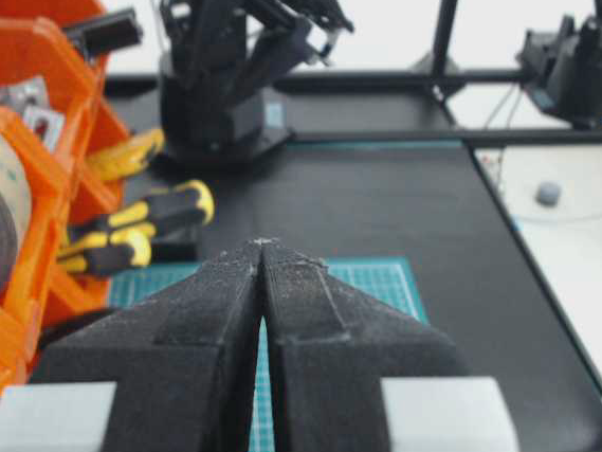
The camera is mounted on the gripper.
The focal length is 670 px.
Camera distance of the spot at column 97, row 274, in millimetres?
397 mm
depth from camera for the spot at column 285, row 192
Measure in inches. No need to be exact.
30 in
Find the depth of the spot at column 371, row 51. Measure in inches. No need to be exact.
83 in
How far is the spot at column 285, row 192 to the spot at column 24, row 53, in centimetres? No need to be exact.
41 cm
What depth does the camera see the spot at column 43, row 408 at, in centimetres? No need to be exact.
7 cm
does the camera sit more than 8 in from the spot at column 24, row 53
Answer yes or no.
yes
